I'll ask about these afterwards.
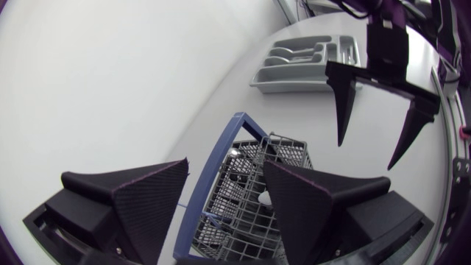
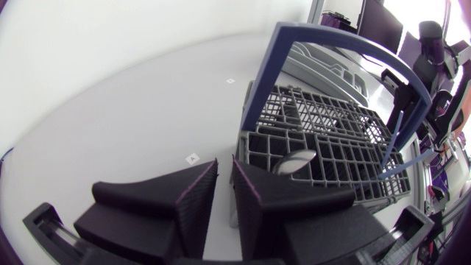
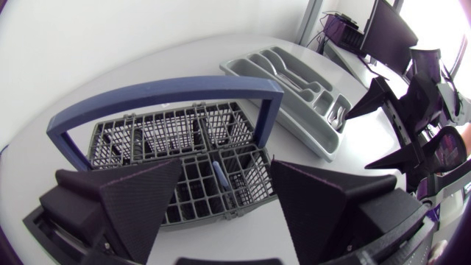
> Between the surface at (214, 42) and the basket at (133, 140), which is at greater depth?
surface at (214, 42)
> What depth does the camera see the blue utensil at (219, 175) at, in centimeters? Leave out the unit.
16.6
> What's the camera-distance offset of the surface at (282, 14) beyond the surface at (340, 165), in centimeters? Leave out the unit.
53.7
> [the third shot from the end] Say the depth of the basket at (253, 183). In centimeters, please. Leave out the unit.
24.0
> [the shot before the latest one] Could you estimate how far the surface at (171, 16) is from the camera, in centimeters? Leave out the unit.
44.5
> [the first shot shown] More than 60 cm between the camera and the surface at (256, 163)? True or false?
false
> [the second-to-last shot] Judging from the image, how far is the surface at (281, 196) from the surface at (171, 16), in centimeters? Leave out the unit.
57.6
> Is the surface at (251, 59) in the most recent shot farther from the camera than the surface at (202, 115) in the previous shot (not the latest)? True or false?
true
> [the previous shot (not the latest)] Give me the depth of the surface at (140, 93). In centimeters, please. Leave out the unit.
34.6
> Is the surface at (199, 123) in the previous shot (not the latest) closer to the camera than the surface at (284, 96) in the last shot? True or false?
true
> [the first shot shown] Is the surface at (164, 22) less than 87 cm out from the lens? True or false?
true
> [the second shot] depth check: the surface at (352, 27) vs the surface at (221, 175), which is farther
surface at (352, 27)
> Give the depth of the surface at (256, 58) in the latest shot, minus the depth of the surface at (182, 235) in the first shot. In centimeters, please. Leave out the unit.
34.7
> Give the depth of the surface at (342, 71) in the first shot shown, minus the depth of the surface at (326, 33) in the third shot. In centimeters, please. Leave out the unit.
-88.5
